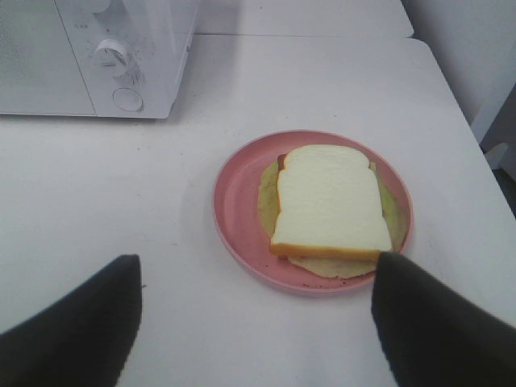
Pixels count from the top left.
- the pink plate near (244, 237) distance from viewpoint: 16.4 inches
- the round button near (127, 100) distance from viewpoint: 19.8 inches
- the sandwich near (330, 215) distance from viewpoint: 15.1 inches
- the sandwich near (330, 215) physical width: 5.6 inches
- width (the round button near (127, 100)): 1.4 inches
